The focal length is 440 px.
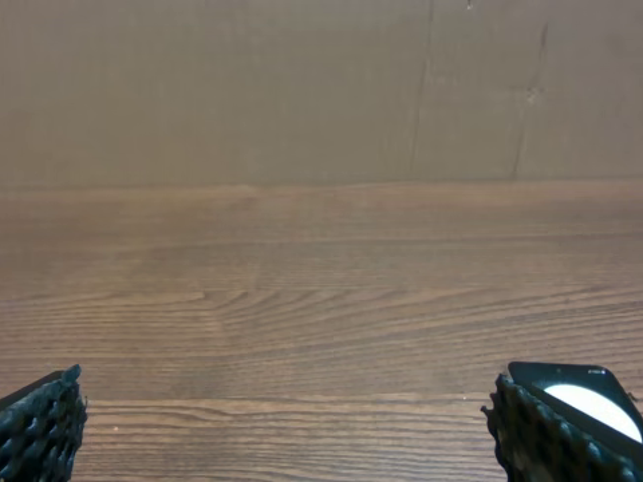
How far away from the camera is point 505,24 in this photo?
0.544 metres

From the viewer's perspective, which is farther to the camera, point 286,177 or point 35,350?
point 286,177

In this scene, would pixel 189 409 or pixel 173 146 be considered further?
pixel 173 146

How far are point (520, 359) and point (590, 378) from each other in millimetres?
44

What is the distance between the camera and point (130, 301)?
1.266ft

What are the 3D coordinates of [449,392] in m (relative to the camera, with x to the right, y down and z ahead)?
(0.088, 0.105, 0.307)

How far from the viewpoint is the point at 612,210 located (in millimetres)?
554

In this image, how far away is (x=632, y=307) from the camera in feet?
1.286

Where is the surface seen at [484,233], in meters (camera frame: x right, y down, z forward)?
(0.182, -0.008, 0.502)

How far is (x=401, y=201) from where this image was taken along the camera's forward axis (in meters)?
0.570

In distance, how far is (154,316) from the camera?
0.368m

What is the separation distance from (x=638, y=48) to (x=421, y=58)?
0.270 metres

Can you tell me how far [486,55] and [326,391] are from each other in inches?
18.55

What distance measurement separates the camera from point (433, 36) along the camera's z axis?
0.546 m

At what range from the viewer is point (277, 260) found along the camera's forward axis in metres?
0.449

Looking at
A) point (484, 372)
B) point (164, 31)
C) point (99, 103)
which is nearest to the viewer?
point (484, 372)

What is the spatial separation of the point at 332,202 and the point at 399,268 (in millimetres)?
164
